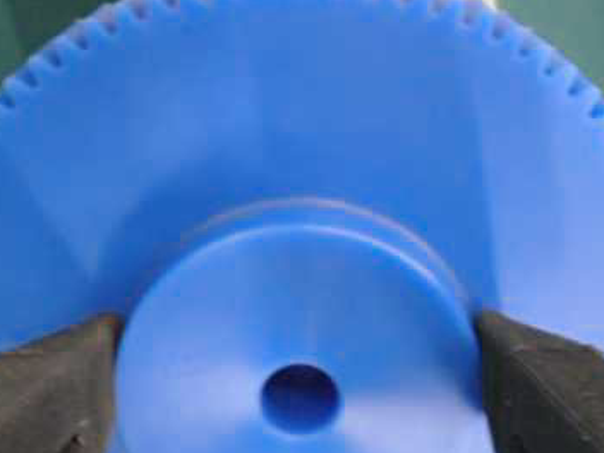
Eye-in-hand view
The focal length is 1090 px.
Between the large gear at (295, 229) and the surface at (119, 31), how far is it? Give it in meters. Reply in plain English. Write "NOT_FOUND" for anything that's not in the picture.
The actual distance between the surface at (119, 31) and the large gear at (295, 229) is close to 0.038 m.
